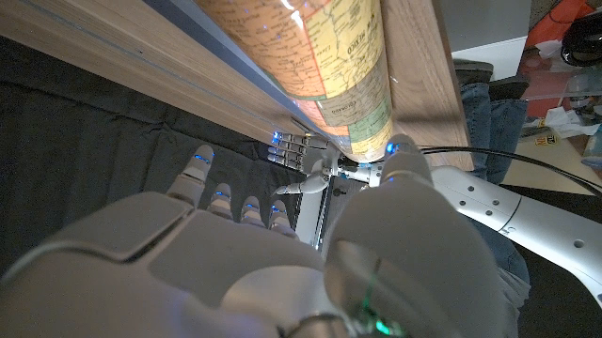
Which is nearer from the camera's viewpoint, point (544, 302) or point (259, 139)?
point (259, 139)

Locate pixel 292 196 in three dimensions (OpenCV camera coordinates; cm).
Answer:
(-2.8, 12.1, 120.9)

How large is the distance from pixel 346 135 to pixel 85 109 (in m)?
0.784

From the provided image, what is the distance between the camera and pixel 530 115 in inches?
53.27

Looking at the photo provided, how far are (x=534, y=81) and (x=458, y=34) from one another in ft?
2.209

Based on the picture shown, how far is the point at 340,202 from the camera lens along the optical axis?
88.44 inches

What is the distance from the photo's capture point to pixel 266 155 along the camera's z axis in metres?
1.061

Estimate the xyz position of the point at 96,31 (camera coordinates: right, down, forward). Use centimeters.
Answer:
(-33.8, -22.3, 35.2)

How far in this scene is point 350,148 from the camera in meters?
0.314

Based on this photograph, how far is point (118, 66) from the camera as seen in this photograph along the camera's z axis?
1.541 ft

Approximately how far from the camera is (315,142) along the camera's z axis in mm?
497

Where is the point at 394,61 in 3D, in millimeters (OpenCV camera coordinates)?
(128, -136, 272)

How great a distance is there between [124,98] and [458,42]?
1475 millimetres

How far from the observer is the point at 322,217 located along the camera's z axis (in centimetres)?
236.5

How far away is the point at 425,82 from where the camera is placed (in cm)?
29.8

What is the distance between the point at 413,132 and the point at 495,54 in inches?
39.14

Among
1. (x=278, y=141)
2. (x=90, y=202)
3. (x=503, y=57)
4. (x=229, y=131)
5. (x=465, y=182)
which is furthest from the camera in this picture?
(x=503, y=57)

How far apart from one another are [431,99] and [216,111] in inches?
21.96

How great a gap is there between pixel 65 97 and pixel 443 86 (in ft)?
2.992

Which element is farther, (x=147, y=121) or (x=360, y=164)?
(x=147, y=121)

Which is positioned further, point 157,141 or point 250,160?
point 250,160

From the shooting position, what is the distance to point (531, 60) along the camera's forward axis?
51.45 inches

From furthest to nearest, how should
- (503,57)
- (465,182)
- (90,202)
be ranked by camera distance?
(503,57) → (90,202) → (465,182)
